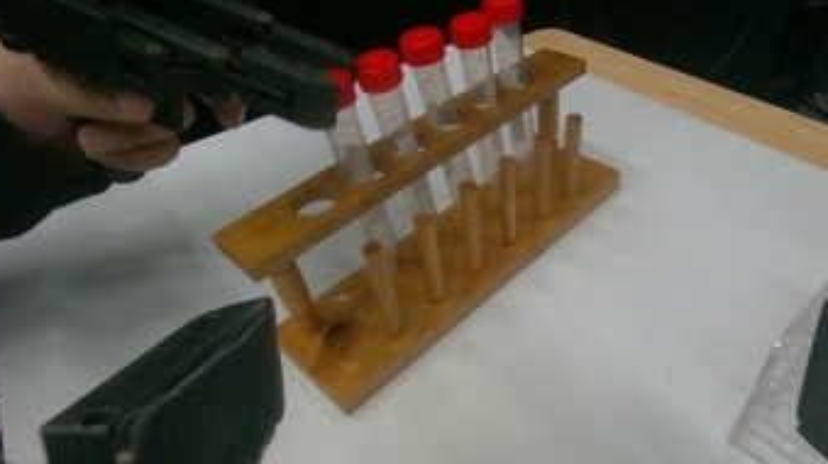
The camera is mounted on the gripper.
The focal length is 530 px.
[INFO] required jaw opening for the cap at (379,74): 2cm
[INFO] farthest of the wooden stand at (355,330) and the cap at (379,74): the wooden stand
[INFO] range the wooden stand at (355,330) to the cap at (379,74): 13cm
